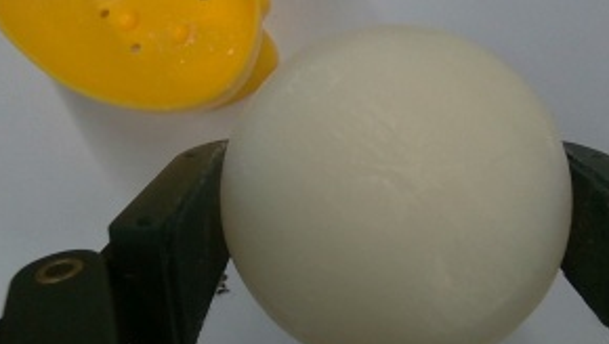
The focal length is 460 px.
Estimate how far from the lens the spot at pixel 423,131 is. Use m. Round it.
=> 0.07 m.
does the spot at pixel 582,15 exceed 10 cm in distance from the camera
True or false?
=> True.
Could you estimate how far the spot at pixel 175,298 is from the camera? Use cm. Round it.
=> 7 cm.
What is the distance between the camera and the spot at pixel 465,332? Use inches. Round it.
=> 3 in.
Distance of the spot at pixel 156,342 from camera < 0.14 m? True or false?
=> True.
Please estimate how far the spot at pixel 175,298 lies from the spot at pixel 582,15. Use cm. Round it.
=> 17 cm.
